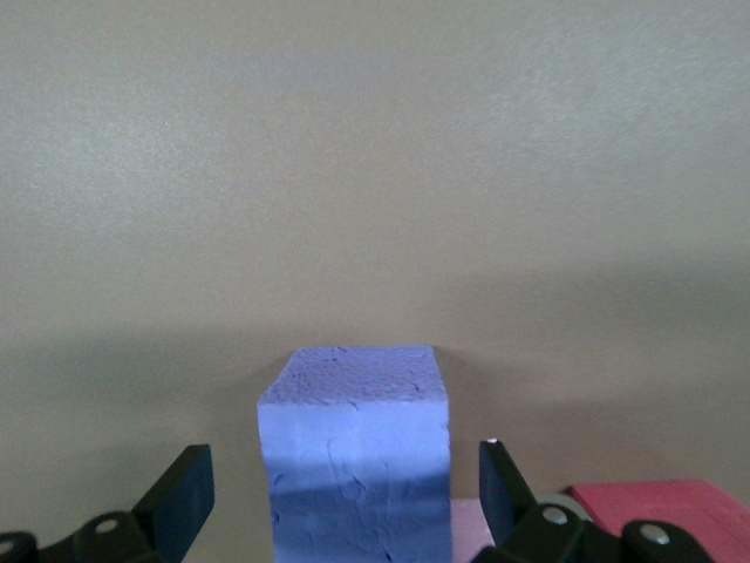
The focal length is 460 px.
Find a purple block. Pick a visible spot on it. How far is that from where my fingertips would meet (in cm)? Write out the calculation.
Where the fingertips would meet: at (347, 448), depth ≈ 16.4 cm
Purple block: at (353, 419), depth ≈ 14.0 cm
Forward = object depth - fingertip depth = 14.0 - 16.4 = -2.4 cm
Right of the fingertips ≈ 0.3 cm
Down from the fingertips ≈ -1.8 cm
Straight-line distance = sqrt(forward^2 + right^2 + down^2) = sqrt((-2.4)^2 + 0.3^2 + (-1.8)^2) = 3.0 cm
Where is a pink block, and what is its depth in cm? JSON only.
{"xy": [694, 504], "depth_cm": 18.1}
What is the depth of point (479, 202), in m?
0.190
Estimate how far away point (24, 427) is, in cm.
20.9
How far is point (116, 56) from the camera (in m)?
0.187
